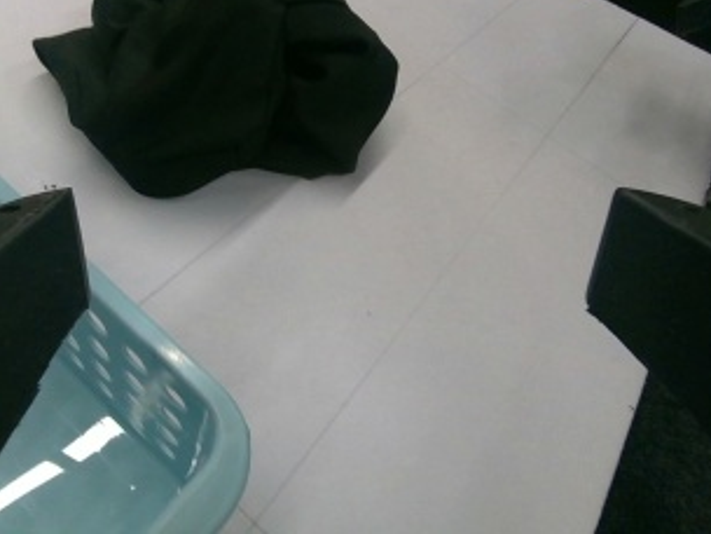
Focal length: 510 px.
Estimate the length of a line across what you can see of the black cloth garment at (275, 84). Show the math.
Actual span: about 16.6 cm
Edge pixels: (61, 84), (394, 84)
Span in the image = 394 - 61 = 333 px
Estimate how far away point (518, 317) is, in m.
0.258
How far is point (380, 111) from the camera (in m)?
0.264
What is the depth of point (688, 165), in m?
0.370
